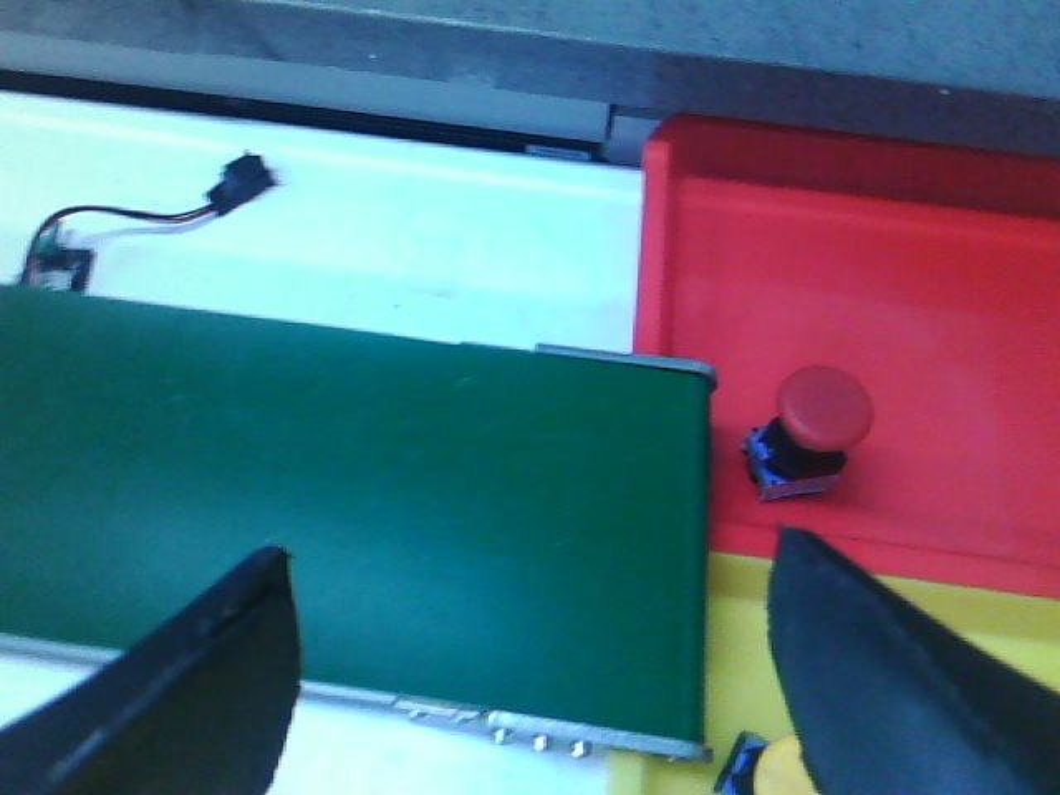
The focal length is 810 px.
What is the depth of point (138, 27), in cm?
44.4
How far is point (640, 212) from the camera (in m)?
0.476
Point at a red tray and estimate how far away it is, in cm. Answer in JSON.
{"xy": [896, 264], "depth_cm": 45.7}
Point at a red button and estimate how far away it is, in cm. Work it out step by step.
Pixel: (822, 404)
Opposite edges: (779, 409), (872, 409)
Apparent size = 872 − 779 = 93 px
Physical size ≈ 3.6 cm
Distance = focal length × physical size ÷ apparent size = 810 × 3.6 ÷ 93 = 31.4 cm
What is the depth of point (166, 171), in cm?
48.4
